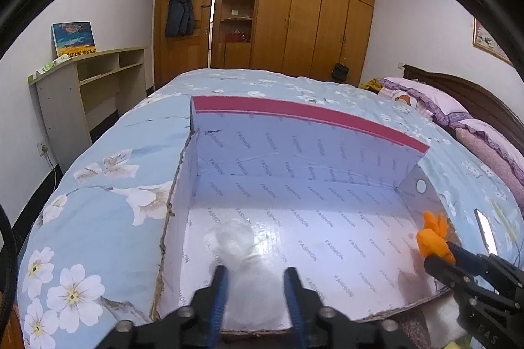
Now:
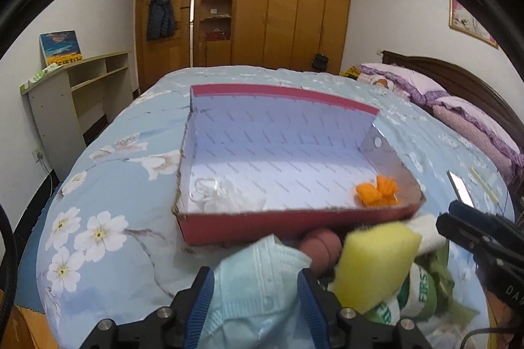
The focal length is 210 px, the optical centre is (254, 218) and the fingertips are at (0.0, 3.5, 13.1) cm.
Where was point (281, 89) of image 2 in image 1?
[317, 110]
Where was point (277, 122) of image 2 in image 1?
[306, 153]
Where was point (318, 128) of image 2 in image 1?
[356, 163]
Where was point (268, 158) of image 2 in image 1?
[292, 204]
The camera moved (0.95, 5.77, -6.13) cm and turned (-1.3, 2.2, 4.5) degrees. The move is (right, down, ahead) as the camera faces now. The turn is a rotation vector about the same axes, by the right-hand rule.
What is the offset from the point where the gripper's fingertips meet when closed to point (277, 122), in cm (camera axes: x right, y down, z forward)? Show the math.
In image 1: (306, 153)
Lens distortion: too large to triangulate
Depth by eye ≈ 27.0 cm
Right of the camera ≈ 3.3 cm
Down from the camera ≈ -13.5 cm
From the fingertips = (right, down, depth) − fingertips = (3.3, -13.5, 27.0) − (0.0, 3.5, 13.1) = (3.3, -17.0, 13.9) cm
Would closing now pinch that exact spot? no
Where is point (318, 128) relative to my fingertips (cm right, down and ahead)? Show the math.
In image 1: (356, 163)
Lens distortion: too large to triangulate
Depth by eye ≈ 28.4 cm
Right of the camera ≈ 9.7 cm
Down from the camera ≈ -13.6 cm
From the fingertips = (right, down, depth) − fingertips = (9.7, -13.6, 28.4) − (0.0, 3.5, 13.1) = (9.7, -17.1, 15.3) cm
Would closing now pinch that exact spot? no
